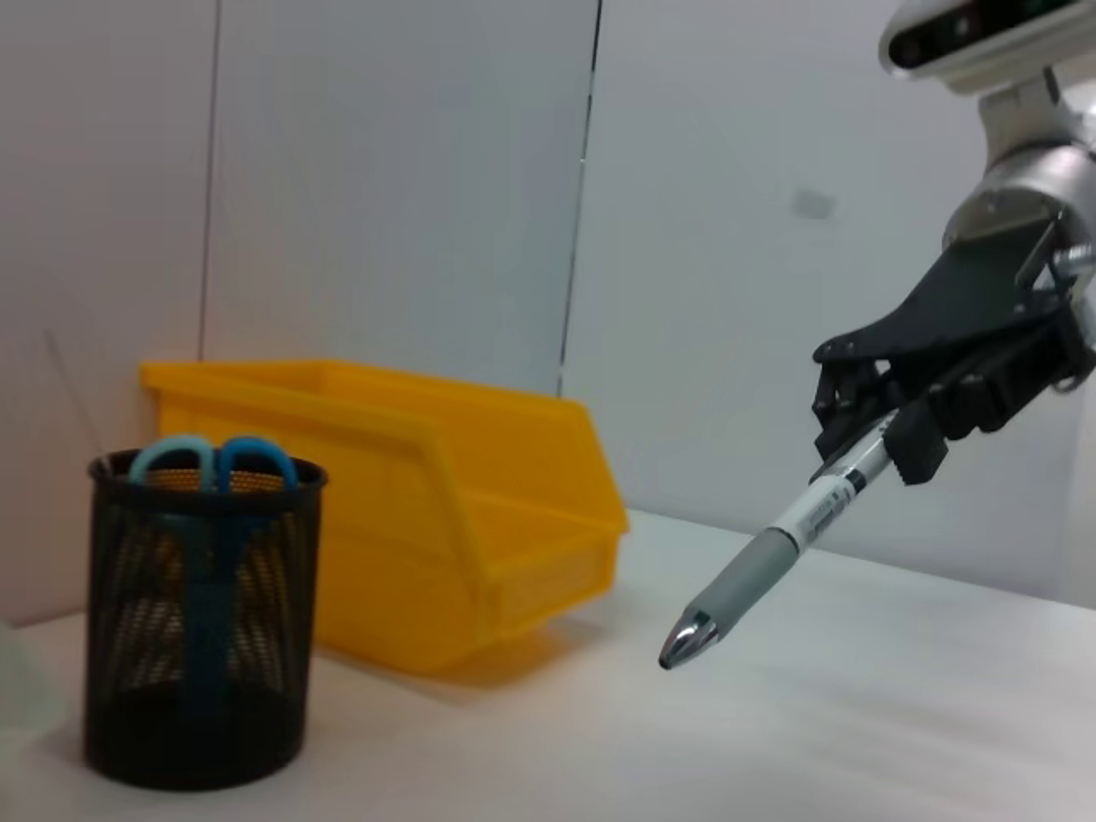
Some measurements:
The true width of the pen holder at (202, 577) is 3.0 inches.
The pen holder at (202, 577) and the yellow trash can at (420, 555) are 4.8 inches apart.
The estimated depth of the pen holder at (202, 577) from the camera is 13.8 inches.
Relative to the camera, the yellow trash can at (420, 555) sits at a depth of 18.0 inches.
